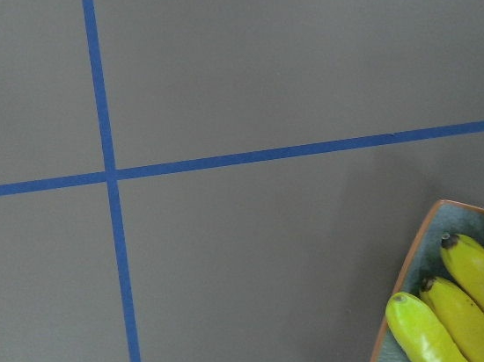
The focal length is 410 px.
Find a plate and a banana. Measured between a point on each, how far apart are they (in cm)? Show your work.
Plate: pixel (447, 216), depth: about 33.5 cm
Banana: pixel (420, 334), depth: about 31.4 cm
Offset across the image: about 9.4 cm
Depth offset = 33.5 - 31.4 = 2.1 cm
Distance = sqrt(offset across the image^2 + depth offset^2) = sqrt(9.4^2 + 2.1^2) = 9.6 cm
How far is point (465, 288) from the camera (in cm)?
33.5
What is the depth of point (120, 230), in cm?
38.6
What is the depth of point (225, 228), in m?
0.390
